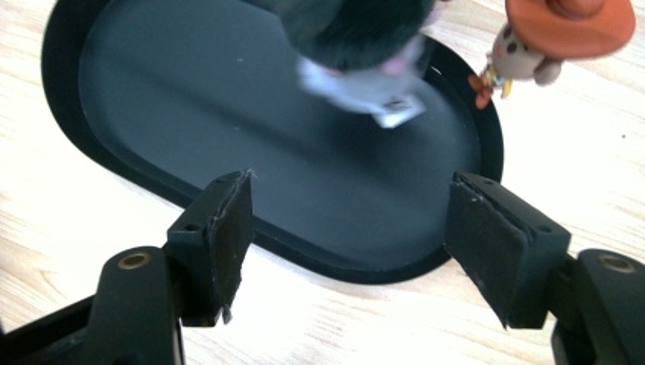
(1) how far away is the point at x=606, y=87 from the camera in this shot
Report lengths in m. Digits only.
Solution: 0.215
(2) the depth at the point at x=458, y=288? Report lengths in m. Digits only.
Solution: 0.214
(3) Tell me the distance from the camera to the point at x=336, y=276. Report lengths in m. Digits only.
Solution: 0.213
